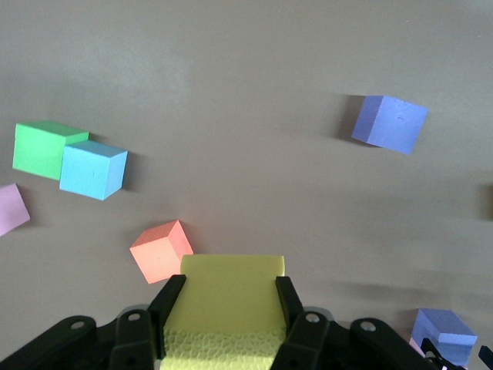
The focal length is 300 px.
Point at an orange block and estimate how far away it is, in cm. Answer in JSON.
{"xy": [159, 251], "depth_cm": 41.8}
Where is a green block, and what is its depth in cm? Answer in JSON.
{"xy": [39, 147], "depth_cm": 37.7}
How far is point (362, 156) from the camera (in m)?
0.44
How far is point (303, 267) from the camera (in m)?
0.49
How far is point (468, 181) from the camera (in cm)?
45.5
